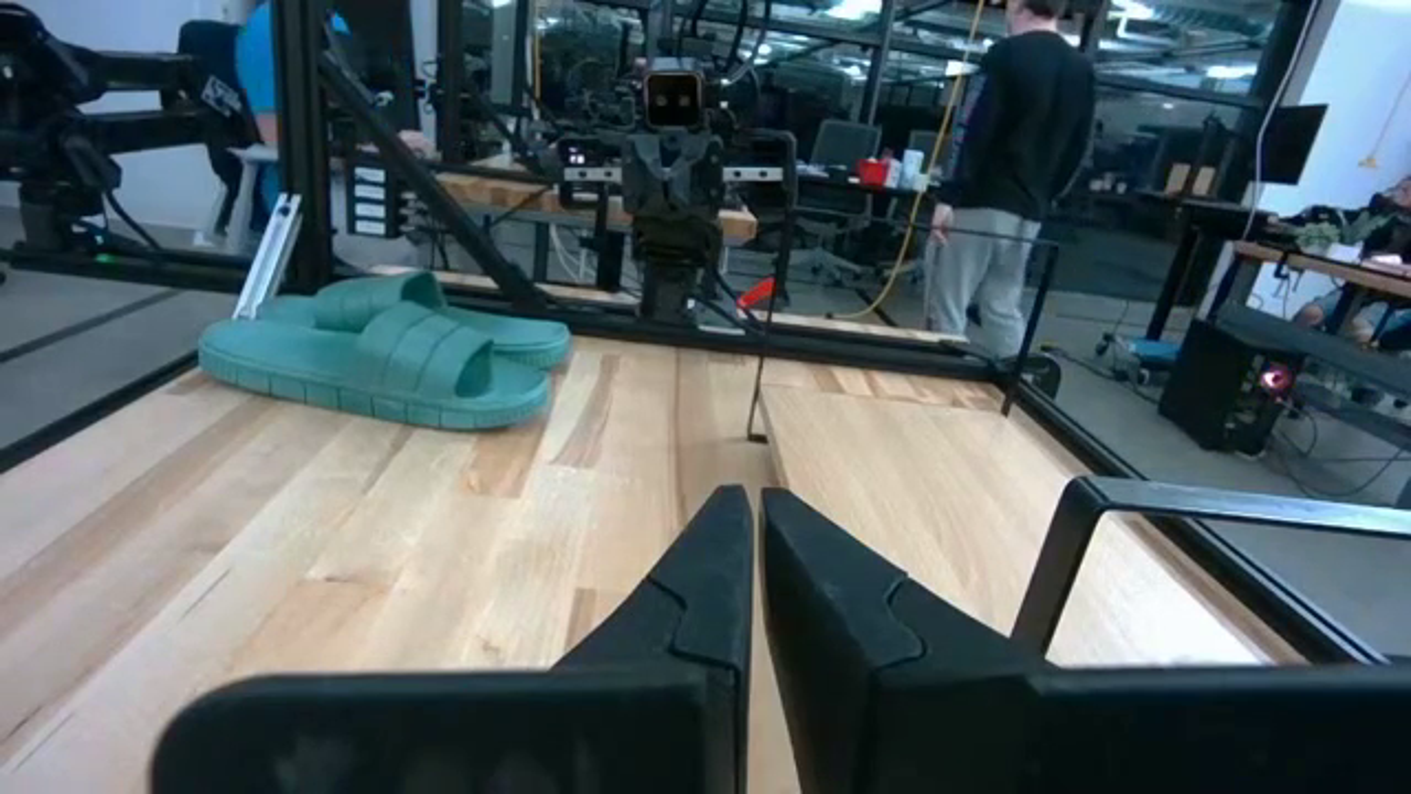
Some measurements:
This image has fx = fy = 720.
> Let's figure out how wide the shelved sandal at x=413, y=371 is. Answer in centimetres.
7.7 cm
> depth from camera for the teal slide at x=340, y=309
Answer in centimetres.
59.6 cm
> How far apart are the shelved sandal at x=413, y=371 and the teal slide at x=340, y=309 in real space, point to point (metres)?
0.153 m
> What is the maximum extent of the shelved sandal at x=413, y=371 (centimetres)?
25.6 cm
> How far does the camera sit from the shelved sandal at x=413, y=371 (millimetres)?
495 mm
